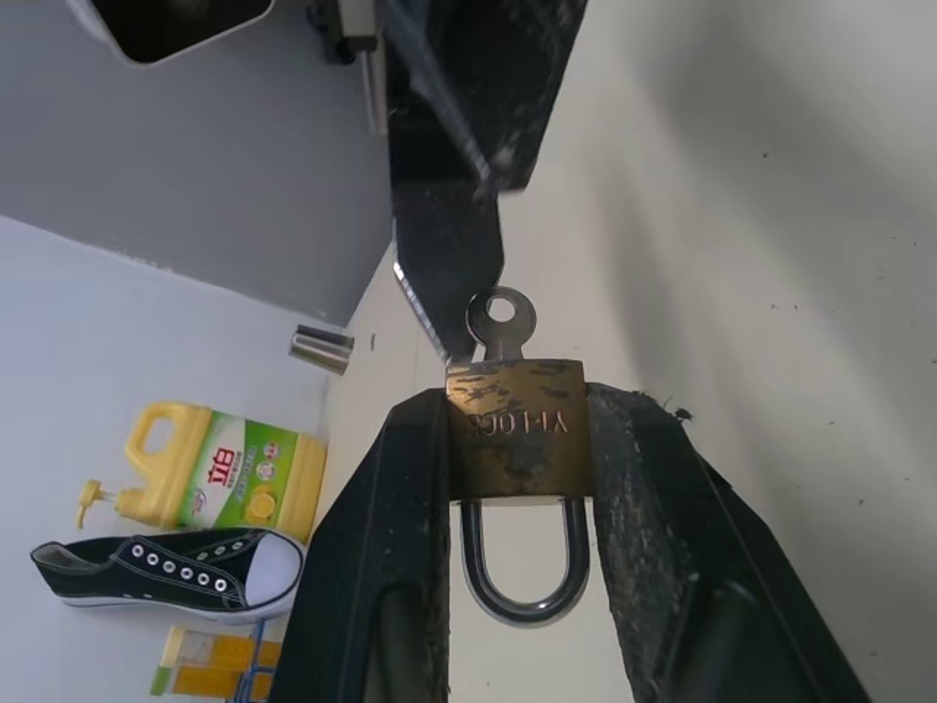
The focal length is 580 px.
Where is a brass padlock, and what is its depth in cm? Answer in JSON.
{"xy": [519, 421], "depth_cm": 9.2}
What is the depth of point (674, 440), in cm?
7.2
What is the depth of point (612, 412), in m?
0.082
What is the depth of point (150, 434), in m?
0.585
